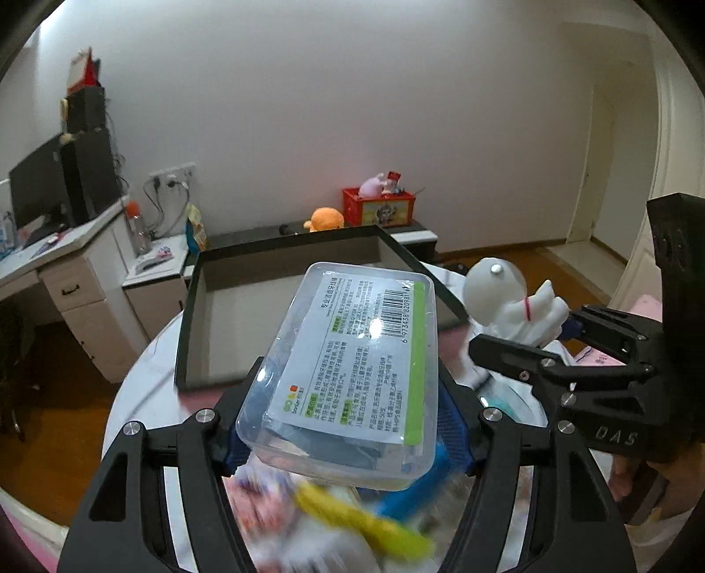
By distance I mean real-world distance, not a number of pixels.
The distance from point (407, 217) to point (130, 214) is 1.36 m.
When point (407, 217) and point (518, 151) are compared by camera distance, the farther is point (518, 151).
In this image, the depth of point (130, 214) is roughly 0.91 m.
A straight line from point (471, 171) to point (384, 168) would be 0.66 m long.
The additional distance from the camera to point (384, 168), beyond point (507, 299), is 1.22 m.
